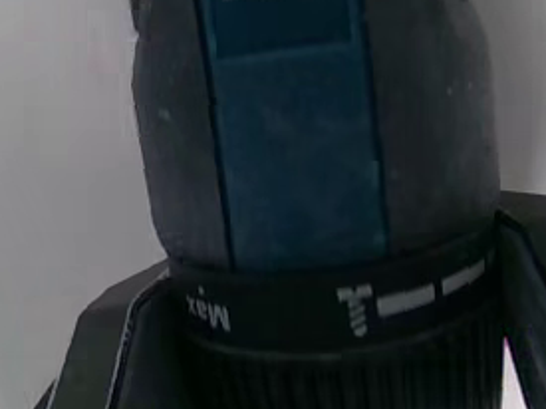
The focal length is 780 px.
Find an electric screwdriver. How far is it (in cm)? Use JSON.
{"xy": [310, 82], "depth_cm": 7.0}
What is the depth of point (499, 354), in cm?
8.8
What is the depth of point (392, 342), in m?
0.077
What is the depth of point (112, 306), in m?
0.081
